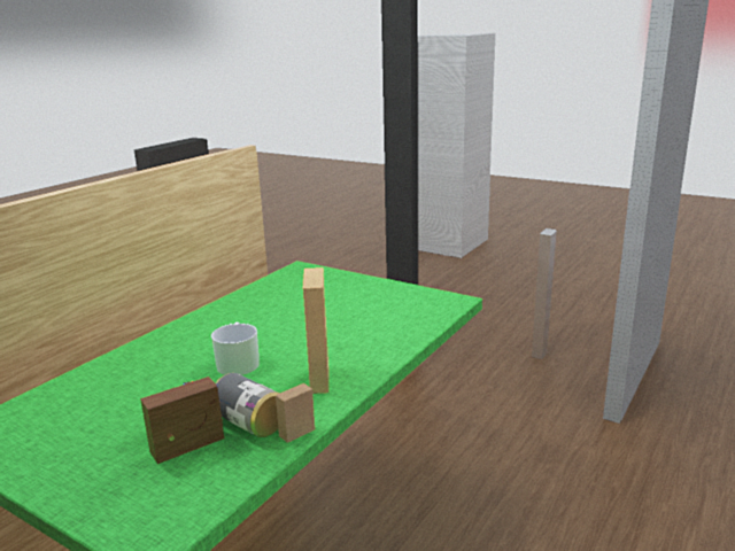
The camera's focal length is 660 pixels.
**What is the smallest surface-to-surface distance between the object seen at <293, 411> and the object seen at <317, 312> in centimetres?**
9

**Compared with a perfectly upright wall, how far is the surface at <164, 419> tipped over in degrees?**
0

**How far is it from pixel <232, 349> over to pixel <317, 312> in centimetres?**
21

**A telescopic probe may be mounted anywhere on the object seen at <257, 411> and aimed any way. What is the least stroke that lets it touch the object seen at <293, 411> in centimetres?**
1

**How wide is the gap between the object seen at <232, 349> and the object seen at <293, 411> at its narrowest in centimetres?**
21

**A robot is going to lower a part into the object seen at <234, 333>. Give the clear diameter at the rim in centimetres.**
8

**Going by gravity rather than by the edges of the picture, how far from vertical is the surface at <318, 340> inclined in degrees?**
0

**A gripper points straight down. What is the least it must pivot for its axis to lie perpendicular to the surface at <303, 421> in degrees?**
90

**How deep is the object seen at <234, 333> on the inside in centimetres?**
6

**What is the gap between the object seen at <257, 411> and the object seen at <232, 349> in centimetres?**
10

